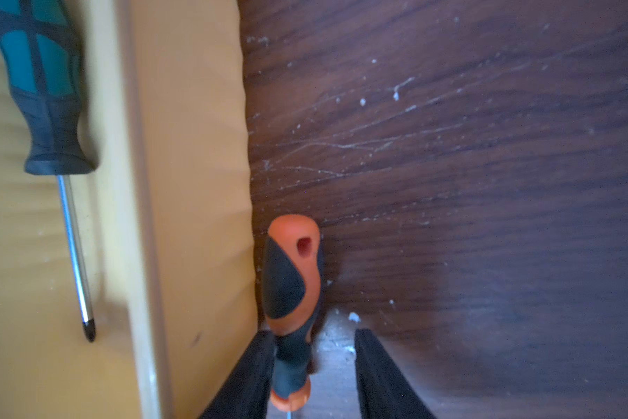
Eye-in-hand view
If tape were laid horizontally from the left edge of the picture, which would it reach using less tape, the green-handled screwdriver located at (36, 37) or the orange-and-black screwdriver located at (294, 256)?
A. the orange-and-black screwdriver B. the green-handled screwdriver
B.
If a wiper moved rightward across the whole photo, which would it pass later, the green-handled screwdriver located at (36, 37) or the orange-and-black screwdriver located at (294, 256)?
A. the orange-and-black screwdriver B. the green-handled screwdriver
A.
If you scatter-plot the objects' pixel coordinates on matplotlib's default y-up axes without inverting them, which of the orange-and-black screwdriver located at (294, 256) or the green-handled screwdriver located at (36, 37) is plotted lower?
A. the orange-and-black screwdriver B. the green-handled screwdriver
B.
